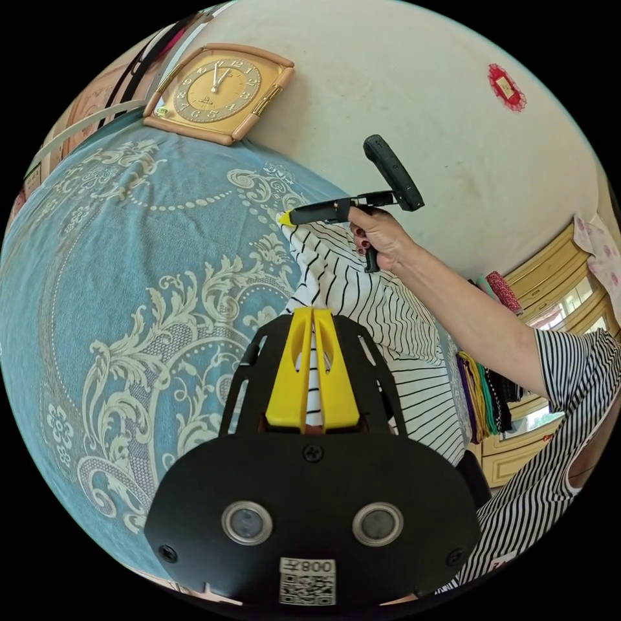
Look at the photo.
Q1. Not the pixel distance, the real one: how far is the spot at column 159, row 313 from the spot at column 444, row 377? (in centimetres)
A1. They're about 84cm apart.

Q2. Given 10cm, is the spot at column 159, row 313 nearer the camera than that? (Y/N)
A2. N

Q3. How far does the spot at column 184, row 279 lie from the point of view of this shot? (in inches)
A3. About 9in.

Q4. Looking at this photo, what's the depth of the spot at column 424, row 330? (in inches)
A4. I'd estimate 23in.

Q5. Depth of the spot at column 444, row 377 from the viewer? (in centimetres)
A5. The depth is 57cm.

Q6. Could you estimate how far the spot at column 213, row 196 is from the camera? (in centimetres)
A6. It's 32cm away.

